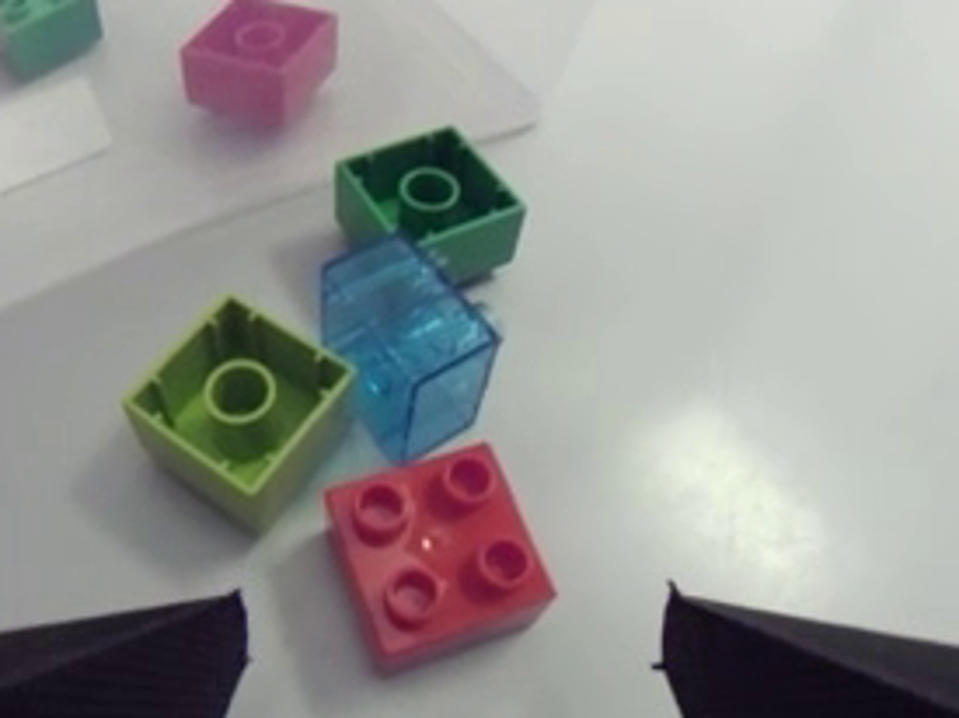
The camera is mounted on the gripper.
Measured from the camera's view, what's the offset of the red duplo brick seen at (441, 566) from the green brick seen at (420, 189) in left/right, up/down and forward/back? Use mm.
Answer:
right by 5 mm, then down by 77 mm, then back by 46 mm
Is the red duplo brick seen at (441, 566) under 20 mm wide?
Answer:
nope
